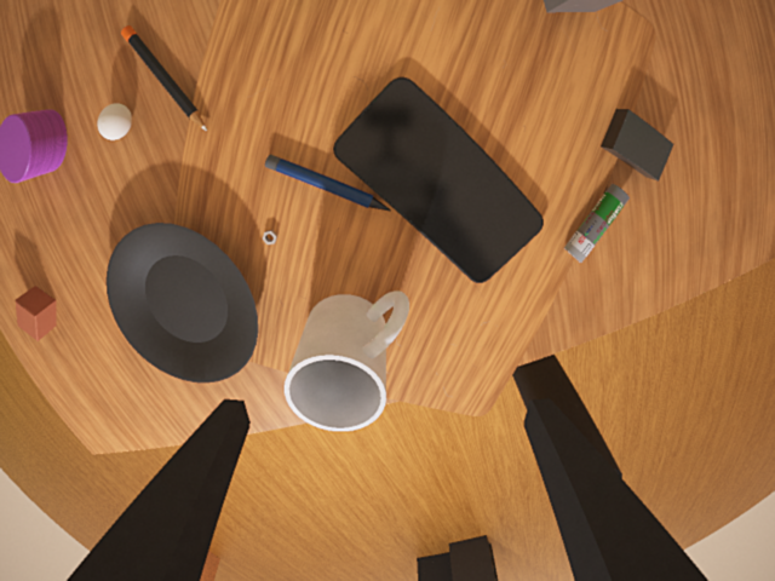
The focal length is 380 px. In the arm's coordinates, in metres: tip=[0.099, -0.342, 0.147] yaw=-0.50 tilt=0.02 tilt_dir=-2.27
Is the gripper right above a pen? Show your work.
Pen: at (323, 183)
Going straight down, the gripper lands at: (387, 254)
Error right in the image ≈ -0.043 m
Error up in the image ≈ 0.055 m
Image right, in the arm's axes = (cos(yaw), sin(yaw)) = (cos(-0.50), sin(-0.50)) = (0.878, -0.479)
Image up, in the arm's axes = (-sin(yaw), cos(yaw)) = (0.479, 0.878)
Move = error right × image right + error up × image up = -0.043 × (0.878, -0.479) + 0.055 × (0.479, 0.878) = (-0.011, 0.069) m
Goal = tip + move = (0.099, -0.342) + (-0.011, 0.069) = (0.088, -0.273) m
Distance to move = √((-0.011)² + 0.069²) = 0.070 m
Lined up (within 0.02 m)? 0.070 ≥ 0.02, so no
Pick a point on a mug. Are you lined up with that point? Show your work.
Mug: at (345, 339)
Going straight down, the gripper lands at: (387, 254)
Error right in the image ≈ -0.026 m
Error up in the image ≈ -0.034 m
Image right, in the arm's axes = (cos(yaw), sin(yaw)) = (cos(-0.50), sin(-0.50)) = (0.878, -0.479)
Image up, in the arm's axes = (-sin(yaw), cos(yaw)) = (0.479, 0.878)
Move = error right × image right + error up × image up = -0.026 × (0.878, -0.479) + (-0.034) × (0.479, 0.878) = (-0.039, -0.017) m
Goal = tip + move = (0.099, -0.342) + (-0.039, -0.017) = (0.060, -0.359) m
Distance to move = √((-0.039)² + (-0.017)²) = 0.043 m
Lined up (within 0.02 m)? 0.043 ≥ 0.02, so no
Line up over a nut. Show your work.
Nut: at (270, 241)
Going straight down, the gripper lands at: (387, 254)
Error right in the image ≈ -0.086 m
Error up in the image ≈ 0.012 m
Image right, in the arm's axes = (cos(yaw), sin(yaw)) = (cos(-0.50), sin(-0.50)) = (0.878, -0.479)
Image up, in the arm's axes = (-sin(yaw), cos(yaw)) = (0.479, 0.878)
Move = error right × image right + error up × image up = -0.086 × (0.878, -0.479) + 0.012 × (0.479, 0.878) = (-0.070, 0.052) m
Goal = tip + move = (0.099, -0.342) + (-0.070, 0.052) = (0.029, -0.290) m
Distance to move = √((-0.070)² + 0.052²) = 0.087 m
Lined up before the move (within 0.02 m)? 0.087 ≥ 0.02, so no
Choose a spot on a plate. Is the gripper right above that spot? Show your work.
Plate: at (182, 303)
Going straight down, the gripper lands at: (387, 254)
Error right in the image ≈ -0.176 m
Error up in the image ≈ -0.040 m
Image right, in the arm's axes = (cos(yaw), sin(yaw)) = (cos(-0.50), sin(-0.50)) = (0.878, -0.479)
Image up, in the arm's axes = (-sin(yaw), cos(yaw)) = (0.479, 0.878)
Move = error right × image right + error up × image up = -0.176 × (0.878, -0.479) + (-0.040) × (0.479, 0.878) = (-0.174, 0.049) m
Goal = tip + move = (0.099, -0.342) + (-0.174, 0.049) = (-0.075, -0.293) m
Distance to move = √((-0.174)² + 0.049²) = 0.181 m
Lined up (within 0.02 m)? 0.181 ≥ 0.02, so no
